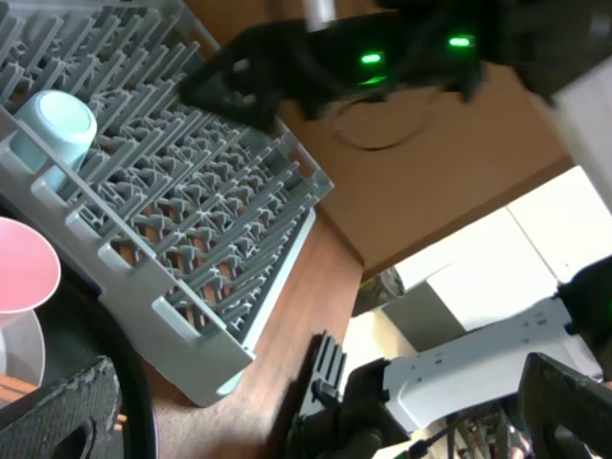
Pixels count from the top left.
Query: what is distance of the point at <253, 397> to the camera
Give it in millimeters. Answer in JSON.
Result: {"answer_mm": 516}
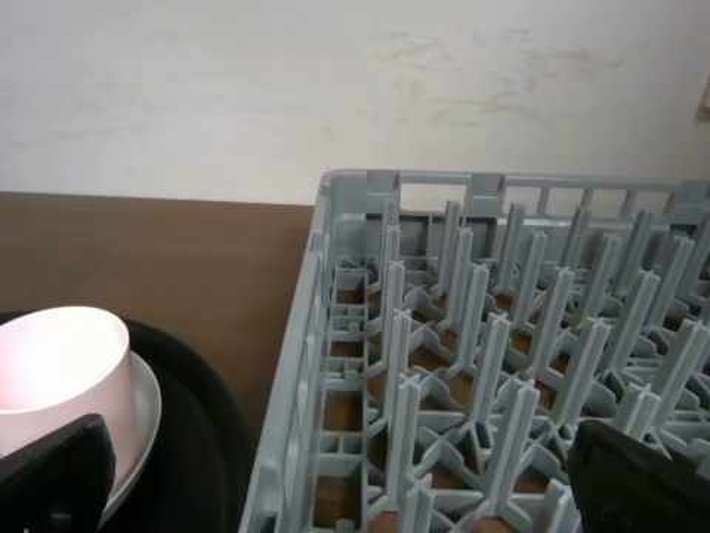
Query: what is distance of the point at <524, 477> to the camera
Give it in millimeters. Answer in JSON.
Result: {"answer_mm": 269}
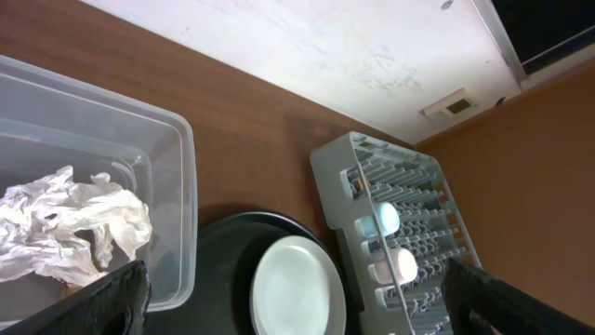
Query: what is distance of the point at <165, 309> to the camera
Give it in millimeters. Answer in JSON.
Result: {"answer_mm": 234}
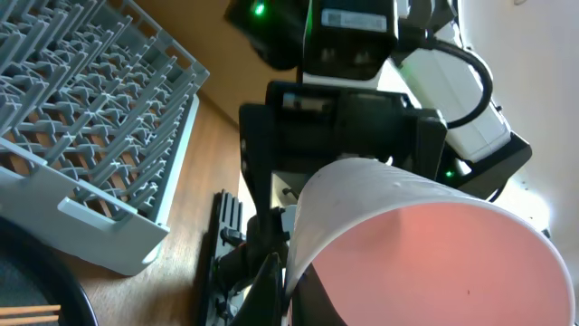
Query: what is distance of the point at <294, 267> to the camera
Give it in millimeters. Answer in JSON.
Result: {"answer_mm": 78}
